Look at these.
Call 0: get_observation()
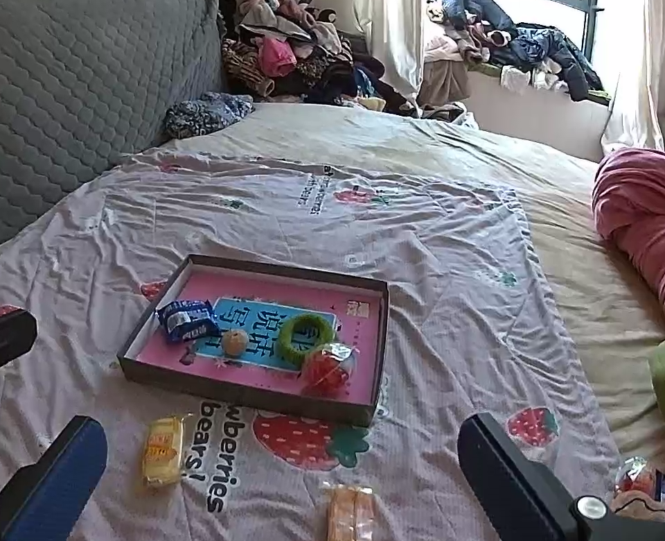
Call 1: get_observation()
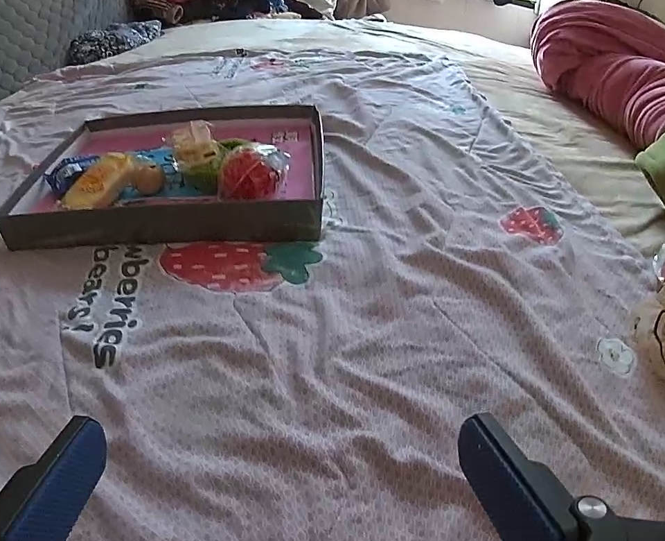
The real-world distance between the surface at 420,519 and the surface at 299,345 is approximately twelve centimetres.
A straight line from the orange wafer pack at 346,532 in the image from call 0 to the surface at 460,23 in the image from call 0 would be two hundred ninety-nine centimetres long.
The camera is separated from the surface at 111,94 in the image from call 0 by one hundred three centimetres.
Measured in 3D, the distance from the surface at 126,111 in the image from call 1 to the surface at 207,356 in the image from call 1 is forty-eight centimetres.
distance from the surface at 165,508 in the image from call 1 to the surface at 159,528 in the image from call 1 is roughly one centimetre
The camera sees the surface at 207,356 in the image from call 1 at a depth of twenty-three centimetres.
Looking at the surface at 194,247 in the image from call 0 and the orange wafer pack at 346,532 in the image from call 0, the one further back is the surface at 194,247 in the image from call 0.
